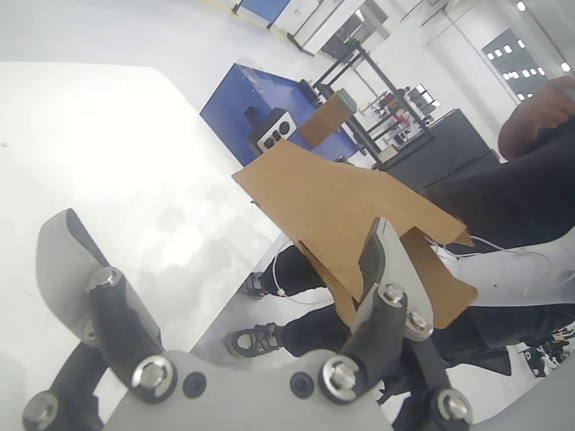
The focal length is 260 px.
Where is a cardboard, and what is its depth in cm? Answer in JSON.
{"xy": [334, 112], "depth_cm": 74.6}
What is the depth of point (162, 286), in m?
0.402
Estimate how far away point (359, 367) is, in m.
0.060
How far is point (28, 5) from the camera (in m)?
1.456
